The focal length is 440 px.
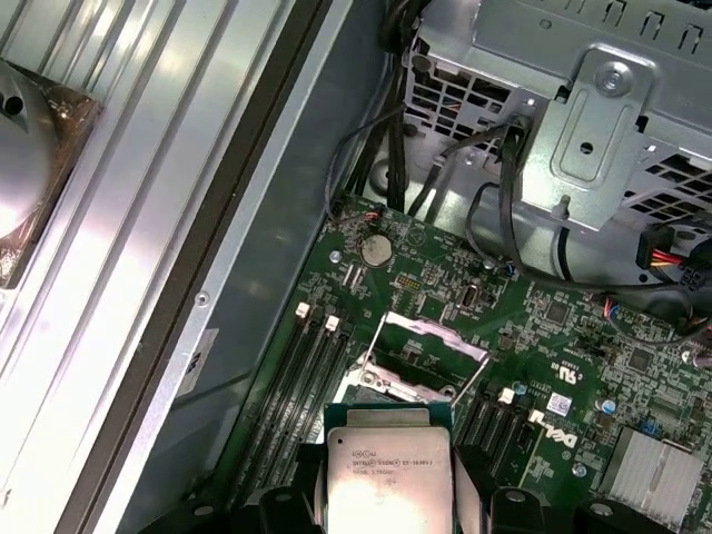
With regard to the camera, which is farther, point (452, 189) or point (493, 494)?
point (452, 189)

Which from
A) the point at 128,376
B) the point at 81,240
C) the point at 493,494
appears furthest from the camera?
the point at 81,240

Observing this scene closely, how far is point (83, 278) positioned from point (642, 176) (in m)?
0.38

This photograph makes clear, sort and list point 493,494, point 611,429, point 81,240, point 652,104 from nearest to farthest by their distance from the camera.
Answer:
1. point 493,494
2. point 652,104
3. point 611,429
4. point 81,240

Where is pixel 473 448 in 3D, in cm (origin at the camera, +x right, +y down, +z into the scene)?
(4.0, 5.9, 14.9)

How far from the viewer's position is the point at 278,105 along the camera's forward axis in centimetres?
15.0

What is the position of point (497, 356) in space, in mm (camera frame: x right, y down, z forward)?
(92, 53, 283)

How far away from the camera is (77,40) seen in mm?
348

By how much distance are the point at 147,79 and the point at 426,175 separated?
23.0 cm

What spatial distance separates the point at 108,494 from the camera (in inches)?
5.60

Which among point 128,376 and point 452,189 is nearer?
point 128,376

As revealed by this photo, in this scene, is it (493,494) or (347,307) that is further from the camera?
(347,307)

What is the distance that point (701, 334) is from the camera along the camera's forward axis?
272mm

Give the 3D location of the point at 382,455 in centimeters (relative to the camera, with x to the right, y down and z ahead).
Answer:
(1.0, 6.2, 15.0)

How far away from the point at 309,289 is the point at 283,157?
0.15m

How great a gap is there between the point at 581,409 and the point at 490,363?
0.208 ft

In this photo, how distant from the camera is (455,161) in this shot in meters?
0.31

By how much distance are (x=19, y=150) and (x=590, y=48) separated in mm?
361

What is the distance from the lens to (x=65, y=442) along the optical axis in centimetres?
32.6

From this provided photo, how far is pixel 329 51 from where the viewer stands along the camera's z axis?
150mm

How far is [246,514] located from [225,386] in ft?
0.44

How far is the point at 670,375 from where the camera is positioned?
10.80 inches

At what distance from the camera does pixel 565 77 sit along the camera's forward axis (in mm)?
213
